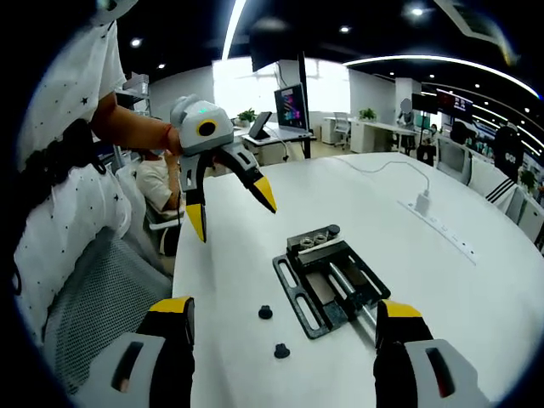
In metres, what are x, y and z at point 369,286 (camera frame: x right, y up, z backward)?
(0.122, -0.095, -0.209)

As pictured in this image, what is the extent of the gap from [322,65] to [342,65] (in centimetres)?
62.4

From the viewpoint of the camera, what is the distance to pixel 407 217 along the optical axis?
14.28 inches

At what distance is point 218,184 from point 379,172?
59.6 centimetres

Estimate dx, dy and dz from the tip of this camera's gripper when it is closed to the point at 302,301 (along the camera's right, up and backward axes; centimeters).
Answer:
(2.8, -5.6, -10.2)

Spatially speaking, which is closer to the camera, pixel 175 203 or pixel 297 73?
pixel 175 203

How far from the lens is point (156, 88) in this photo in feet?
8.696

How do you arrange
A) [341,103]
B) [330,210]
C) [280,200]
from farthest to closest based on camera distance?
[341,103], [280,200], [330,210]

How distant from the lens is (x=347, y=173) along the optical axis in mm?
602

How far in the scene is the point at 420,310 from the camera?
0.572ft

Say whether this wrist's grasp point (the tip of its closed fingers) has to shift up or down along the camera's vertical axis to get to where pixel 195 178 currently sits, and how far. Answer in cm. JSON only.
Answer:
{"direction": "up", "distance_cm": 11.1}

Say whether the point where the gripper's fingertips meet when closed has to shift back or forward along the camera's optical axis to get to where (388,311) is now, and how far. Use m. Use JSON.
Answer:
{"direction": "back", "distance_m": 0.044}

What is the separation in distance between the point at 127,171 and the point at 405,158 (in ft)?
5.053

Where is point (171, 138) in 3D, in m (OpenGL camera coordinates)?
(-0.192, 0.138, -0.259)

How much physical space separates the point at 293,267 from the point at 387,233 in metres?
0.213

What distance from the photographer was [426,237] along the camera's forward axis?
0.969 ft

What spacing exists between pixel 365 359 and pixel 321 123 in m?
4.514

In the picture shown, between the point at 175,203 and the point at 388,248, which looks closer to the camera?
the point at 388,248

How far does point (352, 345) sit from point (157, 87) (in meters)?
4.909

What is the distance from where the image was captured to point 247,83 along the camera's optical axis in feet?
10.898

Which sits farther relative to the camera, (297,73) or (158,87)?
(297,73)

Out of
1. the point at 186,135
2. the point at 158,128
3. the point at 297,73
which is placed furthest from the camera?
the point at 297,73

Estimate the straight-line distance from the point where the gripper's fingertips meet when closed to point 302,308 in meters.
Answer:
0.115

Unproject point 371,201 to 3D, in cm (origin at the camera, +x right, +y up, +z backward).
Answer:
(24.4, 3.6, -43.2)

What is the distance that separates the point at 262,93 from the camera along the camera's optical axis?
3532mm

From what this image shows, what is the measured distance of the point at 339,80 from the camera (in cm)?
349.6

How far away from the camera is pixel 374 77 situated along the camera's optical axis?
3.519m
